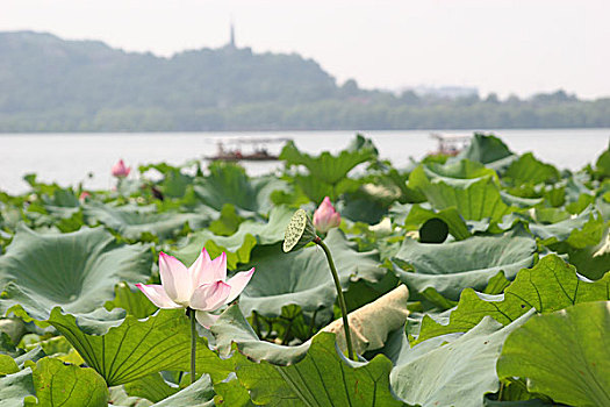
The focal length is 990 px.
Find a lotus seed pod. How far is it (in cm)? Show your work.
Pixel: (299, 231)
Endpoints: (287, 251), (306, 212)
Span in the image = √((306 - 287)² + (251 - 212)²) = 43 px
True span ≈ 7.2 cm
Distance from the camera = focal length · true span / span in the image = 990 · 7.2 / 43 = 165.8 cm
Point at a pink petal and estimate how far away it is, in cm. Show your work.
Pixel: (176, 279)
Endpoints: (162, 251), (186, 305)
Span in the image = √((186 - 162)² + (305 - 251)²) = 59 px
True span ≈ 10.4 cm
Distance from the camera = focal length · true span / span in the image = 990 · 10.4 / 59 = 174.5 cm
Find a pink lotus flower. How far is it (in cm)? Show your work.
Pixel: (195, 285)
Endpoints: (137, 286), (246, 284)
Span in the image = √((246 - 137)² + (286 - 284)²) = 109 px
True span ≈ 19.3 cm
Distance from the camera = focal length · true span / span in the image = 990 · 19.3 / 109 = 175.3 cm
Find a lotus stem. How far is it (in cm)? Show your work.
Pixel: (339, 297)
Endpoints: (318, 237), (354, 359)
Span in the image = √((354 - 318)² + (359 - 237)²) = 127 px
True span ≈ 21.6 cm
Distance from the camera = focal length · true span / span in the image = 990 · 21.6 / 127 = 168.4 cm
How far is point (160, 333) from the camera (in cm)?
178.6
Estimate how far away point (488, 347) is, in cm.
143.9
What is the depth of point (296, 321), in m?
2.447
